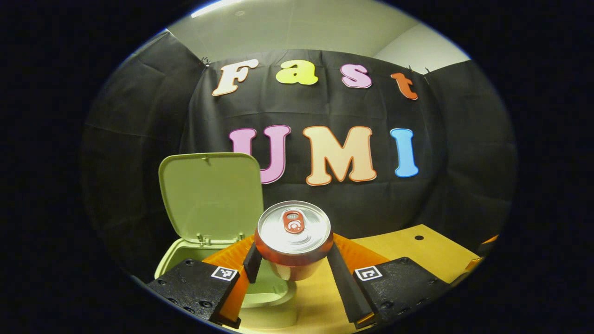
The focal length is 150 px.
the depth at the red pop can at (x=293, y=236) (cm)? Leave out the unit.
10.3

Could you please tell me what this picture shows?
A gripper is holding a red drink can in front of an open green bin, with colourful letters on a black backdrop behind.

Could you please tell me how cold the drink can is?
The photo can't show its temperature.

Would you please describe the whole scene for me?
Seen through a round fisheye view, two black and orange gripper fingers hold a red can with a silver top. A green bin with its lid raised stands on a yellowish table just behind it. Colourful letters spelling "Fast UMI" are fixed to a black cloth backdrop.

Depth estimate for the open green bin at (x=211, y=198), please. Measure in cm. Leave out the unit.
22.1

